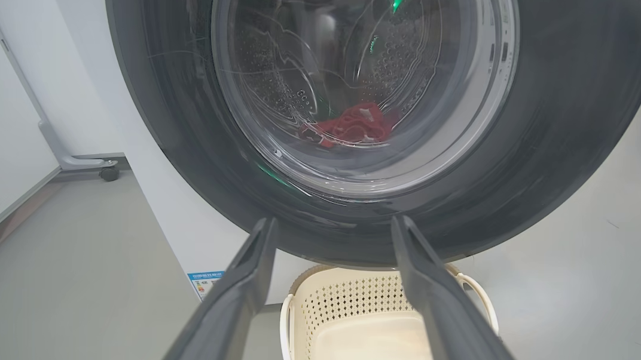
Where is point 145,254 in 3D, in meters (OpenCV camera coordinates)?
(-0.381, 0.161, 0.647)

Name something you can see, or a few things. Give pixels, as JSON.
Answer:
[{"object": "red clothes", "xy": [352, 125]}]

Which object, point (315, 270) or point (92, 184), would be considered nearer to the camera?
point (315, 270)

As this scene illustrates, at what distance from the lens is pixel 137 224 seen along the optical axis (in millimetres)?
717

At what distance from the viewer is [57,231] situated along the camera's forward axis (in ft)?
2.309

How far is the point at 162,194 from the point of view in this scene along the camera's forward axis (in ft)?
1.173

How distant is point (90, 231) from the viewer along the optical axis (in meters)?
0.707

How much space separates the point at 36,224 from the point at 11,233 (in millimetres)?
53

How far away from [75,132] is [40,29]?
281 mm

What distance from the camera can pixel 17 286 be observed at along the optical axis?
0.586 m

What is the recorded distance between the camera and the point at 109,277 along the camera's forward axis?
602mm

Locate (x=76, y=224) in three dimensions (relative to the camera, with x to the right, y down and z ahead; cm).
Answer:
(-60.0, 10.9, 72.4)

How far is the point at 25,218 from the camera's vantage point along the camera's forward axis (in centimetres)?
74.1

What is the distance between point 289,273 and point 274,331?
11.2 cm

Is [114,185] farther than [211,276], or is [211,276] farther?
[114,185]

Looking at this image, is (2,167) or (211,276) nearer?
(211,276)

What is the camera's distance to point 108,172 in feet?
2.839

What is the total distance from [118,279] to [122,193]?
0.305 metres
